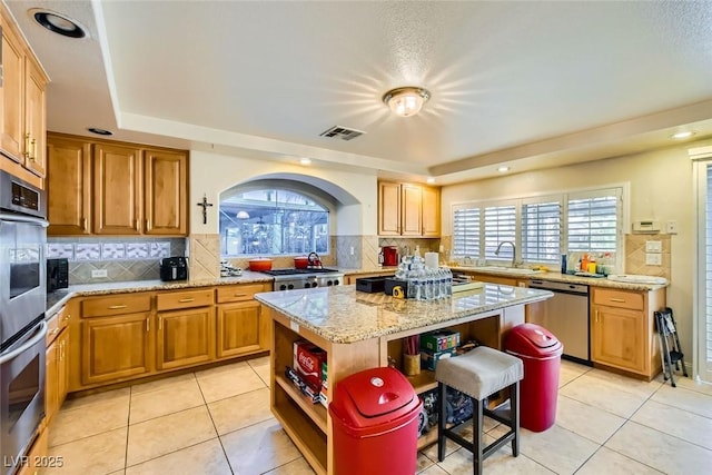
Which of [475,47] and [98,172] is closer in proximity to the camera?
[475,47]

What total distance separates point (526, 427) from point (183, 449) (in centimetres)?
236

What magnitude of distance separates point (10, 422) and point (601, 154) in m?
4.95

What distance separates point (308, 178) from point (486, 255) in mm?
2907

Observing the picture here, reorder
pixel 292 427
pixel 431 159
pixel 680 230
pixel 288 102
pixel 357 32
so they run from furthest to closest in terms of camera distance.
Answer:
pixel 431 159
pixel 680 230
pixel 288 102
pixel 292 427
pixel 357 32

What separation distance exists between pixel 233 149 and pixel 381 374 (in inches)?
110

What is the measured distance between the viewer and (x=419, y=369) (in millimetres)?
2266

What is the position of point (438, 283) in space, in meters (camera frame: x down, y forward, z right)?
(0.33, 2.39, 0.59)

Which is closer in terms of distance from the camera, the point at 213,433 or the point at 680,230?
the point at 213,433

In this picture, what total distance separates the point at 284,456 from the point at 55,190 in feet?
9.74

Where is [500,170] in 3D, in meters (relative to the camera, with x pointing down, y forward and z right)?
(-0.90, 4.50, 1.94)

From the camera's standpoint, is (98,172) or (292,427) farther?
(98,172)

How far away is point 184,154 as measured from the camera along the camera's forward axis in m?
3.53

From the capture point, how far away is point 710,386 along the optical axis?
9.93 feet

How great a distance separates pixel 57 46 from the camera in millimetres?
1677

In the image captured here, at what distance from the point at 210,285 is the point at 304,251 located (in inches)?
69.7

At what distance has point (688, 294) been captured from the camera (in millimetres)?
3270

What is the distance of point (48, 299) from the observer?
2.40 m

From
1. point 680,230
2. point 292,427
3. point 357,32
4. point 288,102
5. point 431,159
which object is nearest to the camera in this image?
point 357,32

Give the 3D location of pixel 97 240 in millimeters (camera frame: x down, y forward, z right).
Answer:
(34, 3434, -2663)

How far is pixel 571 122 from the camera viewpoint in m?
3.07

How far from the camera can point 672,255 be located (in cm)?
336

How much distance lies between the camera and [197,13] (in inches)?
64.4
